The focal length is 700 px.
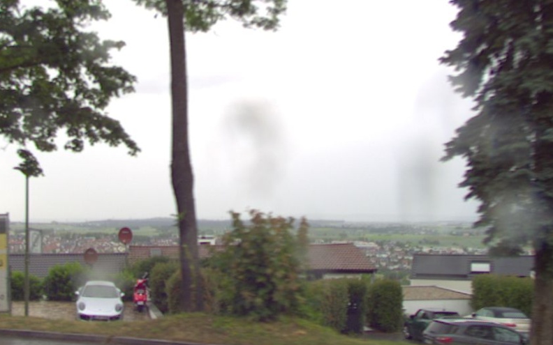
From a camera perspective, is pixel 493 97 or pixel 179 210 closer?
pixel 179 210

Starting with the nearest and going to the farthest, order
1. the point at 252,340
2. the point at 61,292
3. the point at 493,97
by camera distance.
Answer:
the point at 252,340 → the point at 493,97 → the point at 61,292

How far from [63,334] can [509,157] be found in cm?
847

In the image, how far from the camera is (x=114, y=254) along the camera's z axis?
4371 cm

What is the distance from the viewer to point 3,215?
40.3ft

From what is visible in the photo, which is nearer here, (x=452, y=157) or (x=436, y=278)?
(x=452, y=157)

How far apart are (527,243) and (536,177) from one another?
45.9 inches

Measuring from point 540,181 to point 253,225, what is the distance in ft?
19.0

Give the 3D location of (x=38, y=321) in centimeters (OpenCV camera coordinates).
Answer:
(-386, 234, 1075)

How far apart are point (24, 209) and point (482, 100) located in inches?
419

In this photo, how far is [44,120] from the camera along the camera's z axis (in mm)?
14221

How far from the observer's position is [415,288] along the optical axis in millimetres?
42124

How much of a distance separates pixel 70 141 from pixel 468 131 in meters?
8.78

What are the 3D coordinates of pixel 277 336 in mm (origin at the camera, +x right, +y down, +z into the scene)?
(6, 1942, 8461)

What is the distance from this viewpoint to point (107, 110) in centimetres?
1470

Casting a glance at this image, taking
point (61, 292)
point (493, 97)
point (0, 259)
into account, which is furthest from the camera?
point (61, 292)

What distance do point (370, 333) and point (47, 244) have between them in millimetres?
11456

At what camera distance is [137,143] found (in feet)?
47.4

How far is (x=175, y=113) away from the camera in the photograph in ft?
34.5

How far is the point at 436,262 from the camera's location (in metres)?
52.7

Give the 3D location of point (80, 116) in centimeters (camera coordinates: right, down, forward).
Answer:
(-458, -128, 1600)

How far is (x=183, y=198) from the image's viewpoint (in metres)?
10.4
